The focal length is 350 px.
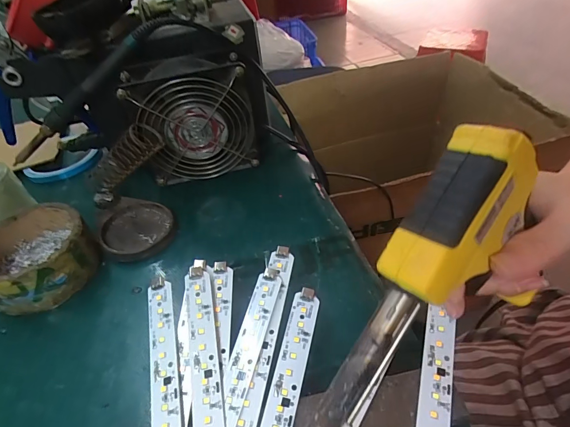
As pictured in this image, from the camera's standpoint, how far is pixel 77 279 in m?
0.295

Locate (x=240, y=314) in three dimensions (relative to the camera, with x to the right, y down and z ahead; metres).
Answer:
(-0.034, 0.078, 0.271)

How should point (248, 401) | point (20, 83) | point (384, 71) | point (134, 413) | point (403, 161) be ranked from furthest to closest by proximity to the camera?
1. point (403, 161)
2. point (384, 71)
3. point (20, 83)
4. point (134, 413)
5. point (248, 401)

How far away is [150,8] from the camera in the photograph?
0.344 m

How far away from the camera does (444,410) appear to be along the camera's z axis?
19.7 cm

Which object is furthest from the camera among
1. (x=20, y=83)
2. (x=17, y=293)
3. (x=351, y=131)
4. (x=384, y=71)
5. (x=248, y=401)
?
(x=351, y=131)

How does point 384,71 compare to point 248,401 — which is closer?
point 248,401

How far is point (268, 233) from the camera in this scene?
33.0cm

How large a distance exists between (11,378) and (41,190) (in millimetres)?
232

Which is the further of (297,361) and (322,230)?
(322,230)

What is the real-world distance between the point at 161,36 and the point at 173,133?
0.086m

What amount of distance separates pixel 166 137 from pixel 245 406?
0.829 ft

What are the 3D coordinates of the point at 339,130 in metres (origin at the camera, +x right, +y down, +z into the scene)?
(0.140, -0.210, 0.901)

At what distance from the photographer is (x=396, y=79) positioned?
2.671ft

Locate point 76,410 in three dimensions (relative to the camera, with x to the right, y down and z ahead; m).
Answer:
(-0.135, 0.128, 0.230)

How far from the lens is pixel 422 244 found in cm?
15.1

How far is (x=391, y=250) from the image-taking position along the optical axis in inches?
6.15

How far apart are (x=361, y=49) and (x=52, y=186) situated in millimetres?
1509

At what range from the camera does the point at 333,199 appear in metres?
0.543

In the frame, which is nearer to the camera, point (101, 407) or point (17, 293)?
point (101, 407)

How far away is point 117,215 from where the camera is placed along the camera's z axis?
13.66 inches

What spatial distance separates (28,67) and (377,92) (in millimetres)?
700

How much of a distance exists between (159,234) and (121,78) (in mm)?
149
